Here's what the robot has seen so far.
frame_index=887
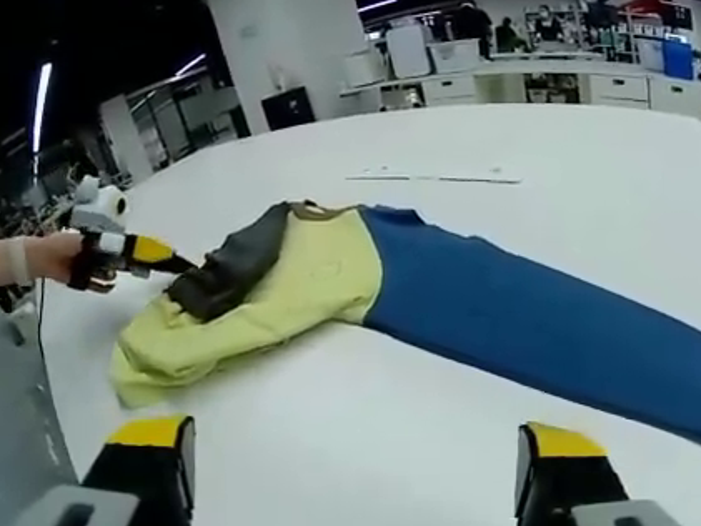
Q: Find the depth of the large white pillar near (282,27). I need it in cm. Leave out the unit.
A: 241.2
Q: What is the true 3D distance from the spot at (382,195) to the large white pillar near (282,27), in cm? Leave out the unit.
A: 273.8
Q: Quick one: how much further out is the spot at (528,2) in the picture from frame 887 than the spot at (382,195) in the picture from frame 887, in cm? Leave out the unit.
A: 364.3
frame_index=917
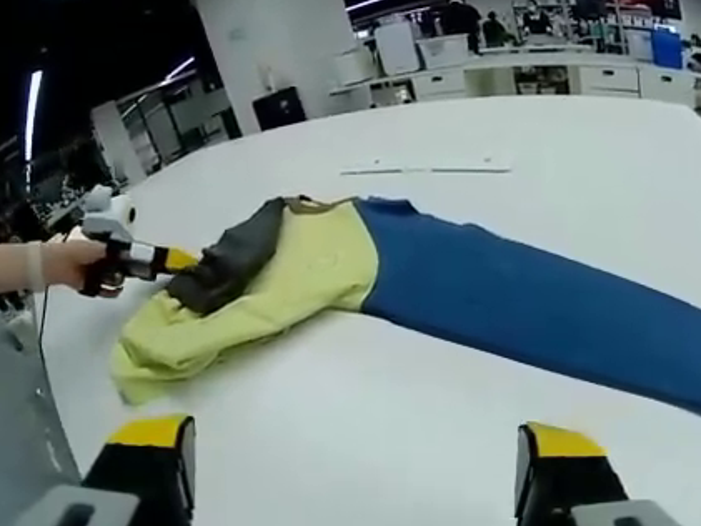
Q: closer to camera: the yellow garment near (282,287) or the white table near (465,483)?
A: white table
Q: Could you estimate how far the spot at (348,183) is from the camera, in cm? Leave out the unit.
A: 55.2
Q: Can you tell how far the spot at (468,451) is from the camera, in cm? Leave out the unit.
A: 16.2
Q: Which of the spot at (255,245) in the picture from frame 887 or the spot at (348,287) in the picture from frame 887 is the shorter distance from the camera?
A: spot at (348,287) in the picture from frame 887
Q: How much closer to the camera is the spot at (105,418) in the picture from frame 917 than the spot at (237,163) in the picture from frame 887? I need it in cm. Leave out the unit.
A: 80.5
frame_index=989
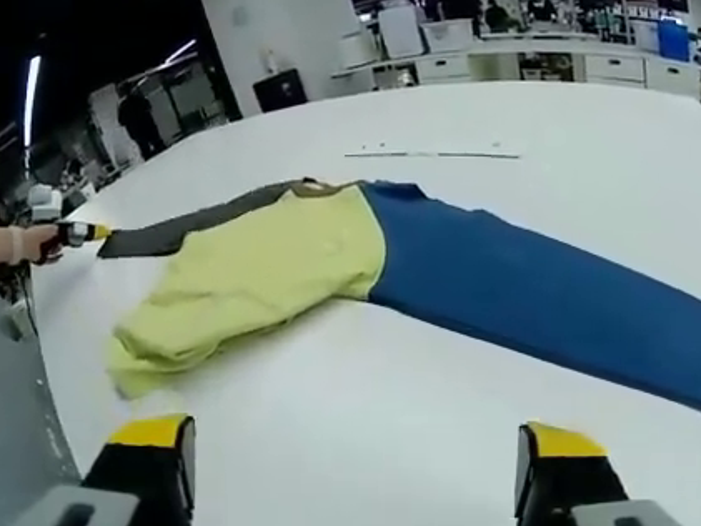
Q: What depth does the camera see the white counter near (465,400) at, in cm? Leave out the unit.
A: 18.2
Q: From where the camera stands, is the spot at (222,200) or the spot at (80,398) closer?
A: spot at (80,398)
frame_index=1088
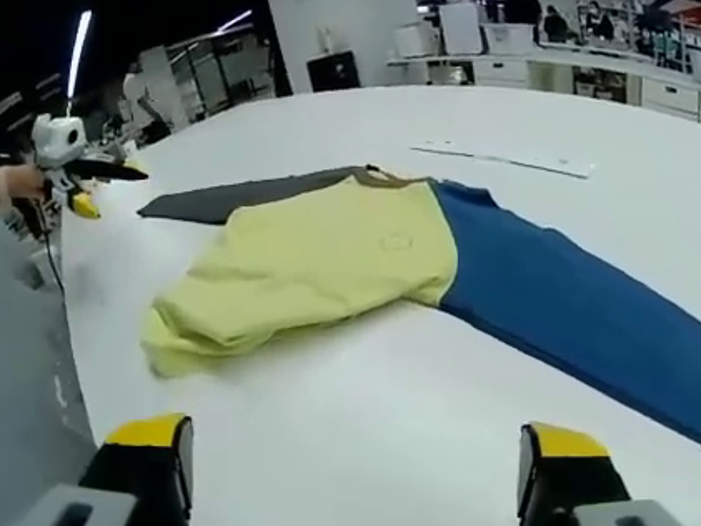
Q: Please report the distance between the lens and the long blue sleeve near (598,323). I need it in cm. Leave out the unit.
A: 19.8
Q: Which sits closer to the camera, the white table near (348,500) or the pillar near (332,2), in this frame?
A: white table
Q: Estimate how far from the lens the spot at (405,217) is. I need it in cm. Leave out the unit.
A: 35.2
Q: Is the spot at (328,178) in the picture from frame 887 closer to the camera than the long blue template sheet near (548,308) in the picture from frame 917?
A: no
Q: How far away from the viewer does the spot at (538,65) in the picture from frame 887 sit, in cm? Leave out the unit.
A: 191.8
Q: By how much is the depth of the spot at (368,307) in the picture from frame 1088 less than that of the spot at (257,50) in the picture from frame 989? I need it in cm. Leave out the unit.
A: 229.5
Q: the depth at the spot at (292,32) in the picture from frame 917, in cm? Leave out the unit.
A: 245.3
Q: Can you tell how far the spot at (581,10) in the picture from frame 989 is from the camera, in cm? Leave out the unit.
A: 332.0
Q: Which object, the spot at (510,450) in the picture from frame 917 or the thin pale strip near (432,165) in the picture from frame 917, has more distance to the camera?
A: thin pale strip near (432,165) in the picture from frame 917
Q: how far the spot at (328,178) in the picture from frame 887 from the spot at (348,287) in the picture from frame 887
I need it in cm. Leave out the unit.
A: 37.4
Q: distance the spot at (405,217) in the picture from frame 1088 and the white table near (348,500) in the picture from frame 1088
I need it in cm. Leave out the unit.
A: 26.8
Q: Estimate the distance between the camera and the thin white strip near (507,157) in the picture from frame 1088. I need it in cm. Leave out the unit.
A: 46.0
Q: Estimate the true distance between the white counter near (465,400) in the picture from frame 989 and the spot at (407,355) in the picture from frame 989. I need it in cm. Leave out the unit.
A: 5.2
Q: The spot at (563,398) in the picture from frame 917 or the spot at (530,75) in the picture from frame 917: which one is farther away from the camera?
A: spot at (530,75) in the picture from frame 917
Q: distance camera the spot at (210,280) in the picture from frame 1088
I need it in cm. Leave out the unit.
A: 30.8
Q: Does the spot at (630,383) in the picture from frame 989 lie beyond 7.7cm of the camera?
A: yes
